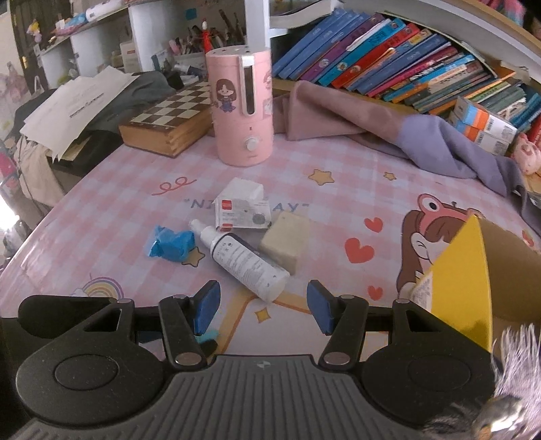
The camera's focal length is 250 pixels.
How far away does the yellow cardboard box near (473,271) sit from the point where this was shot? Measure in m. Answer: I'd estimate 0.117m.
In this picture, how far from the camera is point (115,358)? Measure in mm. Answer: It's roughly 50mm from the lens.
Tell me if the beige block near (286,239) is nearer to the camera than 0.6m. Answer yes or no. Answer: Yes.
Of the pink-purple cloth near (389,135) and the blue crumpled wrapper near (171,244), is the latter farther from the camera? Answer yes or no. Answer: No.
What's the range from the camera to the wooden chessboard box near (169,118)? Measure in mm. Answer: Approximately 381mm.
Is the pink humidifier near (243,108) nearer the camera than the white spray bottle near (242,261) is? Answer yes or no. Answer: No.
